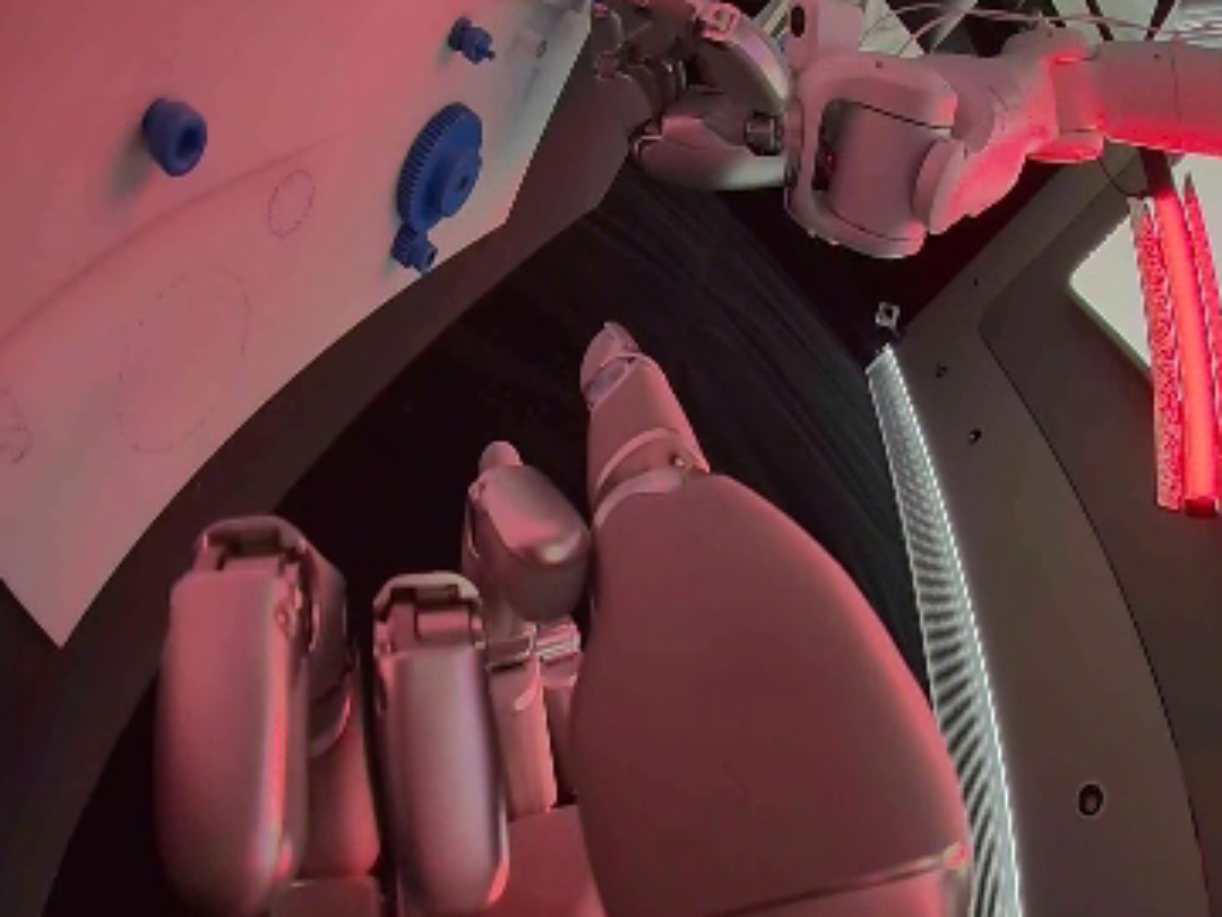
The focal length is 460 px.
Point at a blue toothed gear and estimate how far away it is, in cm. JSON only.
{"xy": [439, 174], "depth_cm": 19.9}
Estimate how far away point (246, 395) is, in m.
0.164
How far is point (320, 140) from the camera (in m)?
0.124
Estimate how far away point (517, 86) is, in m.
0.233
